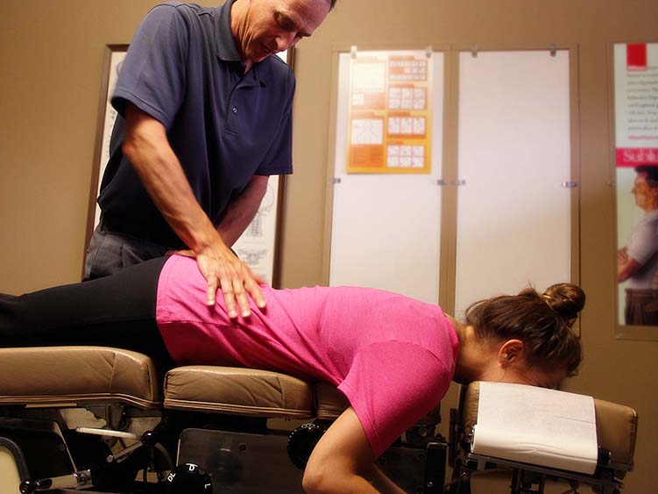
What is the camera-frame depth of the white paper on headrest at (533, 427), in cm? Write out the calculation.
Opposite edges: (476, 415), (597, 435)
Physical span parallel to the image plane ≈ 18.1 cm
Span in pixels = sqrt((597 - 476)^2 + (435 - 415)^2) = 123 px
Focal length ≈ 800 px
Depth = focal length * physical span / span in pixels = 800 * 18.1 / 123 = 117.7 cm
